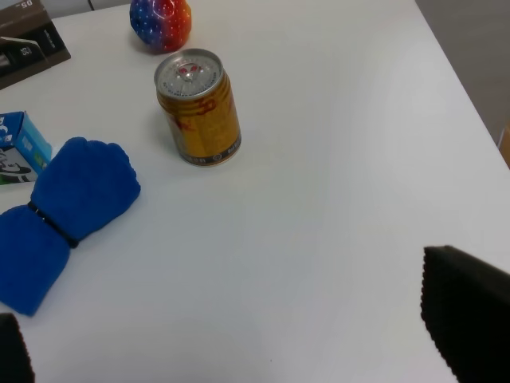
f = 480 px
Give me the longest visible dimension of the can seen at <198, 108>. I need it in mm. 109
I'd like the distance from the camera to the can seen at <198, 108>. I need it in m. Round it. 0.41
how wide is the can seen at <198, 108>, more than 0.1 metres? nope
